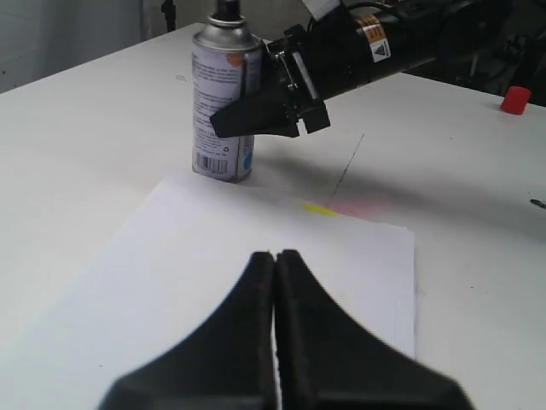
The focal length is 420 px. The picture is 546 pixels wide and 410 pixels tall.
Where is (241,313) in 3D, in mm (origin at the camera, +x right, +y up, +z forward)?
(-6, -25, 82)

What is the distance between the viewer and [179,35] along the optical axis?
79.9cm

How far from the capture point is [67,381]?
0.236 metres

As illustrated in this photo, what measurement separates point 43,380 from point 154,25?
1.073 meters

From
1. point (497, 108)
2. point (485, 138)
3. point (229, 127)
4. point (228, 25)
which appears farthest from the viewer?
point (497, 108)

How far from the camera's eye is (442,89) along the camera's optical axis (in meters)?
0.725

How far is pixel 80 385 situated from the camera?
0.770 ft

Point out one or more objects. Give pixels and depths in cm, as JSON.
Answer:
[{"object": "can", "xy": [220, 102], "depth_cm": 36.0}]

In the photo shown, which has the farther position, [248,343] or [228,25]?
[228,25]

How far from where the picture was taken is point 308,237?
360mm

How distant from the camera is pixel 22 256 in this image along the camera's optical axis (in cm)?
30.7

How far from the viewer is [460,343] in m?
0.290

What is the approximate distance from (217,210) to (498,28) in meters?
0.266

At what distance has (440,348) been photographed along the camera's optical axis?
0.286m

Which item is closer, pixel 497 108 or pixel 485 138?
pixel 485 138

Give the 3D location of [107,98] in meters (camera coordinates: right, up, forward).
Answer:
(-0.211, 0.112, 0.542)

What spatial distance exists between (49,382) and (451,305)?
0.272m

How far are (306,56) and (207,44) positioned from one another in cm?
7.9
